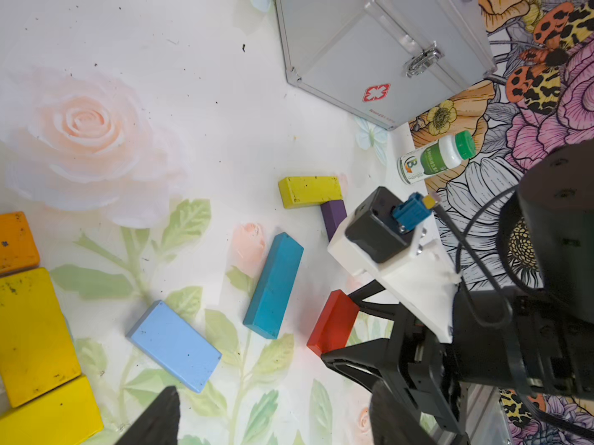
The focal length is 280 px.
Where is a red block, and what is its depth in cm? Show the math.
Position in the image: (329, 322)
Edge pixels: (320, 356), (349, 296)
Size in pixels = sqrt((349 - 320)**2 + (356 - 296)**2) = 67 px
True size ~ 6.1 cm
Distance = focal length * true size / size in pixels = 280 * 6.1 / 67 = 25.5 cm
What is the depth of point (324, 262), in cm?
32.2
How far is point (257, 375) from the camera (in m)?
0.240
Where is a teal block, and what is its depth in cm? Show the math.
Position in the image: (273, 285)
Edge pixels: (258, 334), (292, 238)
Size in pixels = sqrt((292 - 258)**2 + (334 - 238)**2) = 102 px
True size ~ 9.0 cm
Distance = focal length * true size / size in pixels = 280 * 9.0 / 102 = 24.7 cm
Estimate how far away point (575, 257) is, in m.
0.125
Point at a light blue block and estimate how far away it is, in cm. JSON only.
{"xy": [174, 346], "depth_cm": 18.8}
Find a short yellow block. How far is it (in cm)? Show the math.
Position in the image: (26, 335)
Edge pixels: (7, 276), (48, 391)
Size in pixels = sqrt((48 - 7)**2 + (391 - 276)**2) = 122 px
True size ~ 5.9 cm
Distance = focal length * true size / size in pixels = 280 * 5.9 / 122 = 13.5 cm
